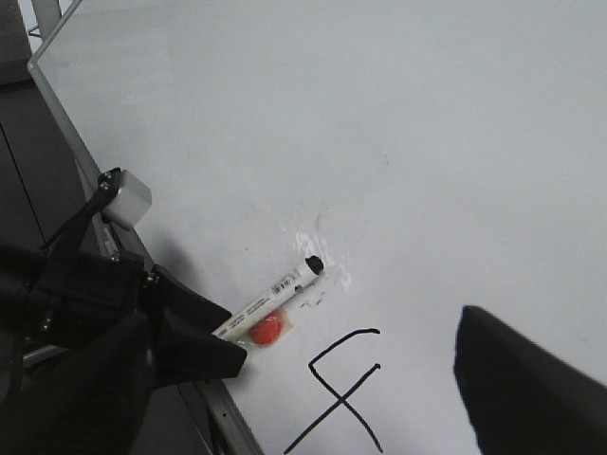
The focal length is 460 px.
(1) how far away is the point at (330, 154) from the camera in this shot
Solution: About 0.39m
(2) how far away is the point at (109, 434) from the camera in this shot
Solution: About 0.09m
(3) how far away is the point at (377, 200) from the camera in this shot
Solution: About 0.35m
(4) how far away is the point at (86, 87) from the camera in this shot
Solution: About 0.65m
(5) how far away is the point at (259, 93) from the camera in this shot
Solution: About 0.46m
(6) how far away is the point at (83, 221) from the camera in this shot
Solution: About 0.29m
